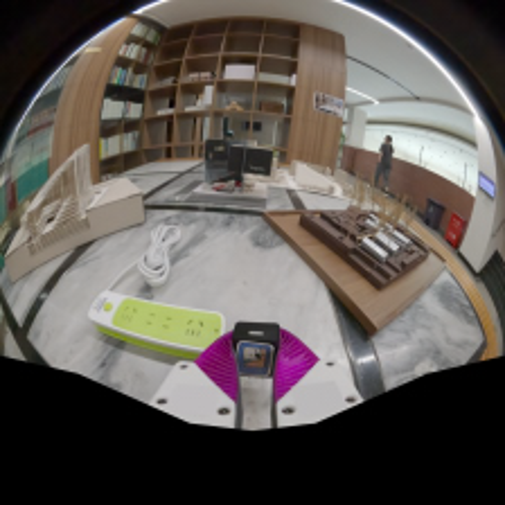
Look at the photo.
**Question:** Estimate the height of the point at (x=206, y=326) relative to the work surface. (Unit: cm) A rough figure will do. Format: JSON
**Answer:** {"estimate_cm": 3}

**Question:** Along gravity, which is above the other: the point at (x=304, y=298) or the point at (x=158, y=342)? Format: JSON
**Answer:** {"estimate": "point at (x=158, y=342)"}

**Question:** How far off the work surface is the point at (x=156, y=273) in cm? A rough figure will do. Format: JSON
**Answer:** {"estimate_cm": 3}

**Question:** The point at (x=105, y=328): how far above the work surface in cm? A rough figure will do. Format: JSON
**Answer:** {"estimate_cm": 2}

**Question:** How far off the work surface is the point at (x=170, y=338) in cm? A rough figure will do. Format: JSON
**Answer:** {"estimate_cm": 3}

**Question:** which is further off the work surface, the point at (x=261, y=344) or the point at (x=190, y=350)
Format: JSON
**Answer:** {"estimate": "point at (x=261, y=344)"}

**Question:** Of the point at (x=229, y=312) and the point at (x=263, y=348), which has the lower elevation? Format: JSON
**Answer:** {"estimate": "point at (x=229, y=312)"}

